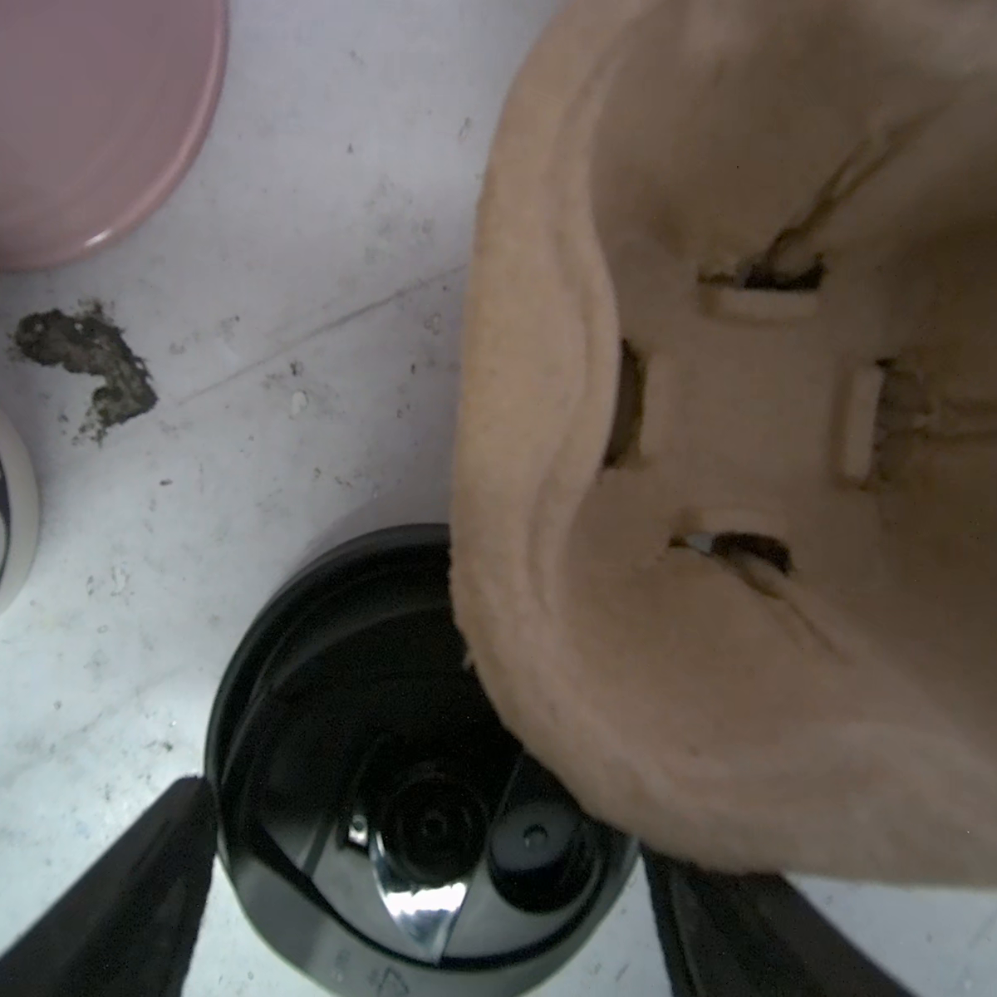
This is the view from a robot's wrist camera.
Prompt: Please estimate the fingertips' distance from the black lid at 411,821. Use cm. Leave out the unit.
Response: 0.6

